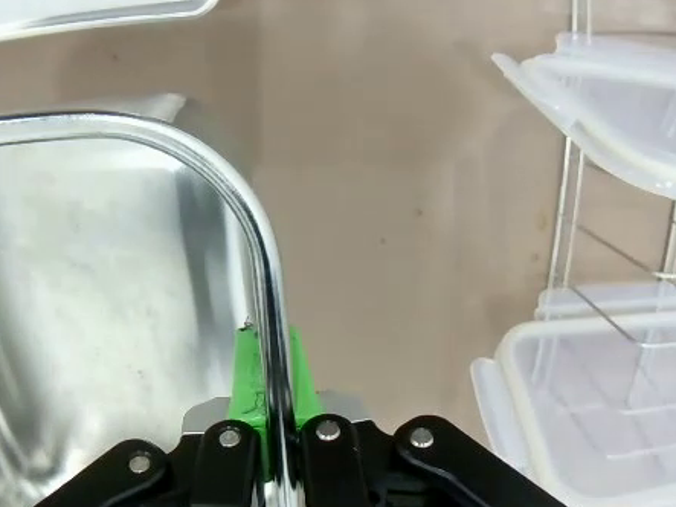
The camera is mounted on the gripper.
**The spot at pixel [315, 159] is how far from the spot at pixel [481, 35]?
[a] 11.8 centimeters [b] 7.0 centimeters [c] 19.7 centimeters [d] 33.1 centimeters**
[a] 11.8 centimeters

**Distance from the spot at pixel [461, 266] to the spot at pixel [289, 249]?
[a] 10.3 centimeters [b] 34.8 centimeters [c] 5.6 centimeters [d] 18.9 centimeters**
[a] 10.3 centimeters

**camera to the spot at pixel [315, 159] distance pls
[a] 30.4 centimeters [b] 48.2 centimeters**
[a] 30.4 centimeters

**How do the spot at pixel [432, 266] and the spot at pixel [171, 41] compare, which is closer to the camera?
[a] the spot at pixel [171, 41] [b] the spot at pixel [432, 266]**
[a] the spot at pixel [171, 41]

